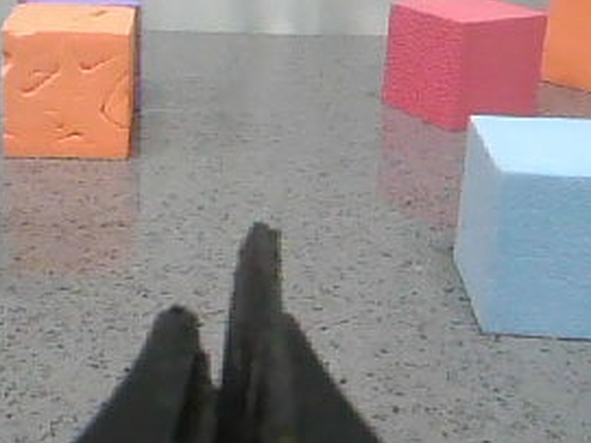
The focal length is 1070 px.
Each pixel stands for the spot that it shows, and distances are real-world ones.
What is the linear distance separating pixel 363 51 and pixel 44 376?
46.4 centimetres

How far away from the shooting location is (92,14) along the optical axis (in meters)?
0.517

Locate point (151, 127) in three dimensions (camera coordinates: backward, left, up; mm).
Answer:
(-558, 76, 49)

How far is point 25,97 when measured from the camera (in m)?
0.491

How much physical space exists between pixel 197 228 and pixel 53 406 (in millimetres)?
138

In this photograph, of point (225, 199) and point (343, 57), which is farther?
point (343, 57)

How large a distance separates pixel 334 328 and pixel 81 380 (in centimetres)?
8.8

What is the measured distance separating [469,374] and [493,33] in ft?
0.894

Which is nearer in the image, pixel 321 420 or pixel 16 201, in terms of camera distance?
pixel 321 420

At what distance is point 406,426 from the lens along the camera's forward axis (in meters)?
0.312

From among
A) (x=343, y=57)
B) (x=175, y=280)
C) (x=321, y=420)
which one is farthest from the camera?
(x=343, y=57)

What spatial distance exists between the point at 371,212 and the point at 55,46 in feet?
0.535

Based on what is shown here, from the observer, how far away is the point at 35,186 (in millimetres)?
469

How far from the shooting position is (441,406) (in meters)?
0.323

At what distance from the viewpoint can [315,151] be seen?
0.534 metres

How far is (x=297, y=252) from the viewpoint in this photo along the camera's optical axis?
42.1 cm

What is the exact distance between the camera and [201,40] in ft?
2.454

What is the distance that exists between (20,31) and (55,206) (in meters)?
0.089

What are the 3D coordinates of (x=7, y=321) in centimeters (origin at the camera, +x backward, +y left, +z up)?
(-35.6, 9.6, -3.3)

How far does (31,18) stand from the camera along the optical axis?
1.637 feet

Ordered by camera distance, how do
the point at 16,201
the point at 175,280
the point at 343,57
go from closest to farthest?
the point at 175,280 < the point at 16,201 < the point at 343,57

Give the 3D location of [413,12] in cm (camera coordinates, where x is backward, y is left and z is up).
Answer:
(-58.3, -6.4, 11.5)
